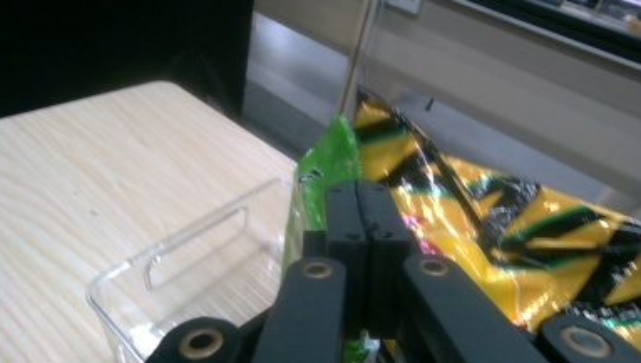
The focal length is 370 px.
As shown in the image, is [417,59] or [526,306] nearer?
[526,306]

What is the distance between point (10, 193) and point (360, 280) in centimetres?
37.7

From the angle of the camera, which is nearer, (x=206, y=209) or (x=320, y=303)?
(x=320, y=303)

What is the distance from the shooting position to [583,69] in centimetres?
111.6

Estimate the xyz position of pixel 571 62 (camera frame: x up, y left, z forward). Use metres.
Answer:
(0.368, -0.778, 1.124)

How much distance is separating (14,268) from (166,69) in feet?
4.05

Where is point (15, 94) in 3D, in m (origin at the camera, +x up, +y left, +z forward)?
(0.248, 0.869, 1.037)

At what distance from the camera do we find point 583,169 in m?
1.23

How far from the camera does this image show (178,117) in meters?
0.47

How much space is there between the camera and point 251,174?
1.339ft

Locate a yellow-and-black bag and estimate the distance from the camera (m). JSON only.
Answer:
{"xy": [509, 230], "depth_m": 0.156}

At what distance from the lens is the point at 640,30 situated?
1066mm

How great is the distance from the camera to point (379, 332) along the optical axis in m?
0.08

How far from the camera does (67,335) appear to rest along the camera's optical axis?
244 mm

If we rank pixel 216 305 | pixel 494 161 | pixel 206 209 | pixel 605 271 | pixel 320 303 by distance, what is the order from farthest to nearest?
pixel 494 161, pixel 206 209, pixel 216 305, pixel 605 271, pixel 320 303

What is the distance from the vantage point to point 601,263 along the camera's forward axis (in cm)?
13.1

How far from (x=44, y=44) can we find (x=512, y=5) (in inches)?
47.68

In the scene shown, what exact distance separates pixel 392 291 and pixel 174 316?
0.779 ft
